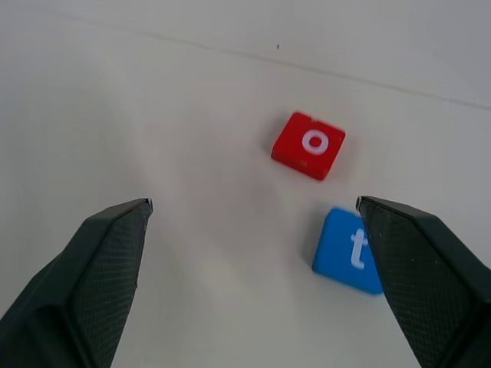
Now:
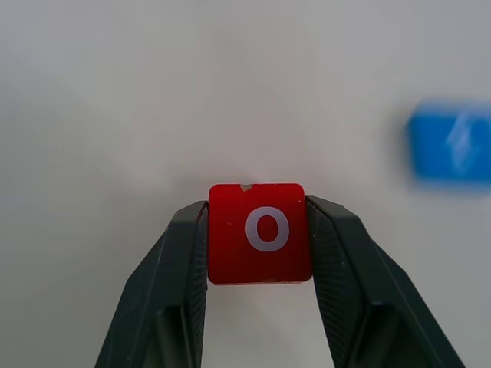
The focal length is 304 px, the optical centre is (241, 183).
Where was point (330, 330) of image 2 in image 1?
on the gripper
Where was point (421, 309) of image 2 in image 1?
on the gripper
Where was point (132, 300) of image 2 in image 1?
on the gripper
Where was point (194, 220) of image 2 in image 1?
on the gripper
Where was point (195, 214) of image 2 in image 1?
on the gripper
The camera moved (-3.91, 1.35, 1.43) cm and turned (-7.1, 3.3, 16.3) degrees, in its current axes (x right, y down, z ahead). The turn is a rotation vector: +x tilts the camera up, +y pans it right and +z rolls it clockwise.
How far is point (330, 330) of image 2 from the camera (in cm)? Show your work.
Match in image 1: it moves with the camera, so can't triangulate
Estimated depth ≈ 7.5 cm
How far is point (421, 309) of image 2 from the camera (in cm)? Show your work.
Match in image 1: it moves with the camera, so can't triangulate
Estimated depth ≈ 6.1 cm
